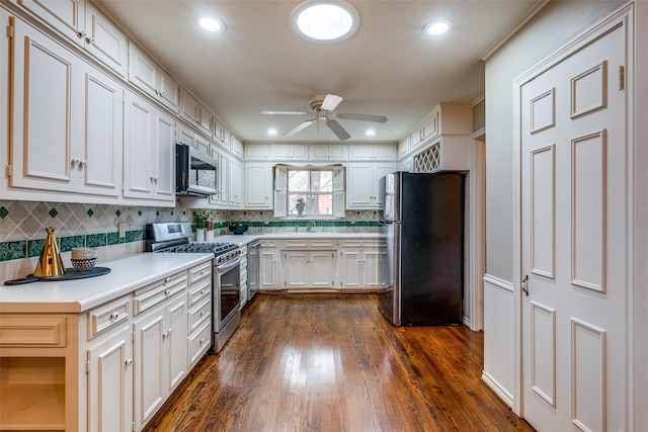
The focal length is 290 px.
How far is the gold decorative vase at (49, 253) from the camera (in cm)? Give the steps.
Edges: (52, 227), (38, 277)
Physical size ≈ 27.6 cm
Size in the image = √((52 - 38)² + (277 - 227)²) = 52 px
Depth = focal length · physical size / size in the image = 290 · 27.6 / 52 = 153.9 cm
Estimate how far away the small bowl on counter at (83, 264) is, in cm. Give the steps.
Edges: (71, 262), (96, 261)
Physical size ≈ 14.5 cm
Size in the image = √((96 - 71)² + (262 - 261)²) = 25 px
Depth = focal length · physical size / size in the image = 290 · 14.5 / 25 = 168.2 cm
